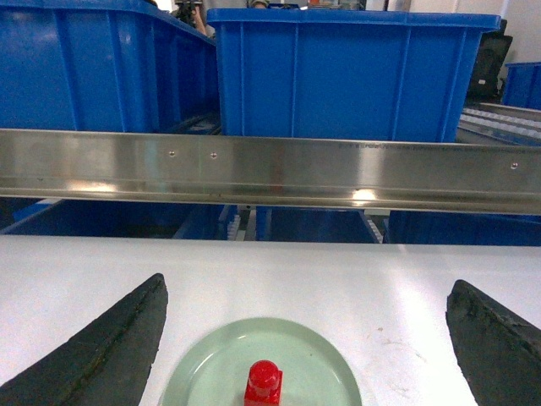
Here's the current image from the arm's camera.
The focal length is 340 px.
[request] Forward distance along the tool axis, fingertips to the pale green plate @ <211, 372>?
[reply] Close to 13.9 centimetres.
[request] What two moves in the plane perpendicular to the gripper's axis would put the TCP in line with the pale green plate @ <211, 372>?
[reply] You'd move 7.6 centimetres to the left and 24.9 centimetres down.
